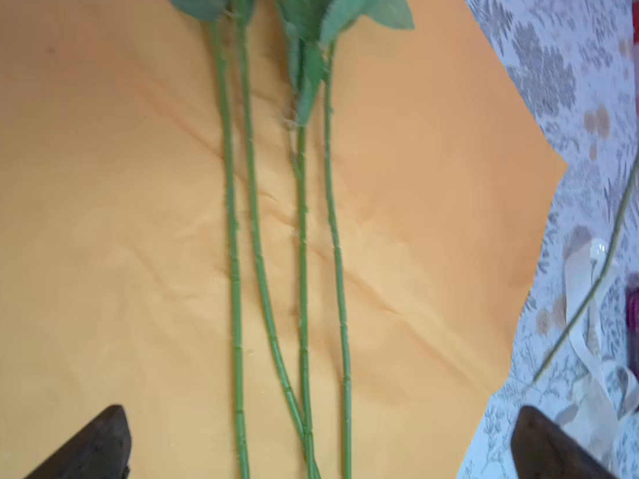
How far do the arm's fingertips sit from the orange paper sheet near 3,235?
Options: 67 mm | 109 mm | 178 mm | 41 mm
178 mm
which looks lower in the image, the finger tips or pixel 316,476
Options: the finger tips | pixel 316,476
pixel 316,476
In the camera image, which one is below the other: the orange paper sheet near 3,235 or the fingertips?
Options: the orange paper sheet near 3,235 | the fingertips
the fingertips
